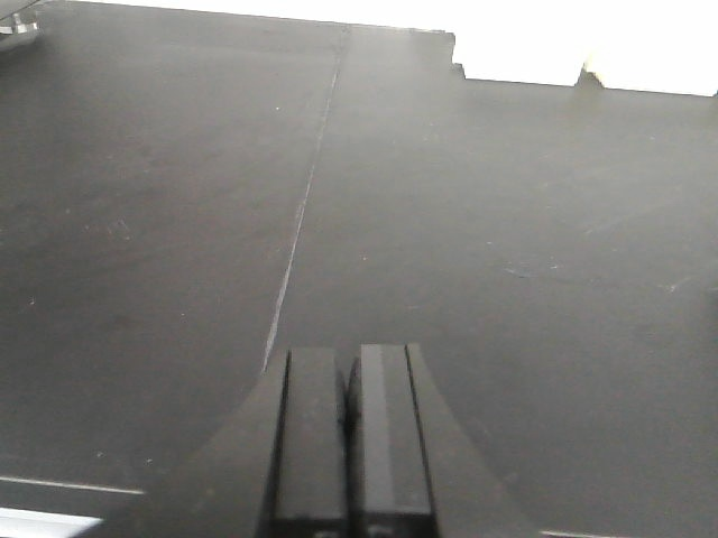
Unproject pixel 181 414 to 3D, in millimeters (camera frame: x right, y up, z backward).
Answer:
(-78, -81, -263)

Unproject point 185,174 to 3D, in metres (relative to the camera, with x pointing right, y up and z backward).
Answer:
(-0.128, 0.056, -0.444)

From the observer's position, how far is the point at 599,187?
1.518ft

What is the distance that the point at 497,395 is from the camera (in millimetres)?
283

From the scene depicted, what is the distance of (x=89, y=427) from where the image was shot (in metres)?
0.255

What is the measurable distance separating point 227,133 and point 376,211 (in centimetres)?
17.6

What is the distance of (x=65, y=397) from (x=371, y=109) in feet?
1.331

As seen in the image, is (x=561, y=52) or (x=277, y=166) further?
(x=561, y=52)

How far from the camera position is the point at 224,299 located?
12.90 inches

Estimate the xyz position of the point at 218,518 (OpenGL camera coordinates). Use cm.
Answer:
(-1.5, -3.2, -6.5)

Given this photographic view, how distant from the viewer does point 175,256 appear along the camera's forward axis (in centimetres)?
35.8

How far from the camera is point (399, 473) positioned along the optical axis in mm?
78

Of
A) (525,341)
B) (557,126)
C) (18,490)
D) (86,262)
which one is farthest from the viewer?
(557,126)

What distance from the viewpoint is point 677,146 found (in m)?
0.538

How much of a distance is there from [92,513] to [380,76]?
0.543 m

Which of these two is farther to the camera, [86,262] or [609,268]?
[609,268]

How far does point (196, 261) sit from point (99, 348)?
0.272 feet

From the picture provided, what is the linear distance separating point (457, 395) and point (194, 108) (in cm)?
39.8

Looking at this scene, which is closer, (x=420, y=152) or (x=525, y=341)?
(x=525, y=341)

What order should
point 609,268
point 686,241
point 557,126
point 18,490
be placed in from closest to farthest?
point 18,490 → point 609,268 → point 686,241 → point 557,126

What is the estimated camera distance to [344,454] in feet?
0.278

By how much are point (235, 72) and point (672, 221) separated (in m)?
0.467

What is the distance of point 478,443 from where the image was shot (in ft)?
0.850
